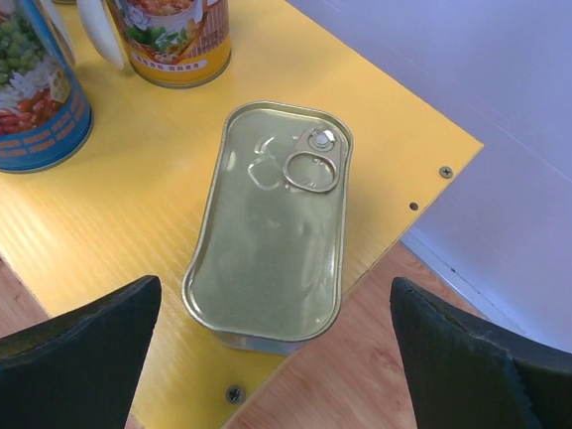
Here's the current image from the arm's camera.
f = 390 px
### What forward distance along the gripper's pointing direction separates the fingertips from the tin near (274, 223)?
17 mm

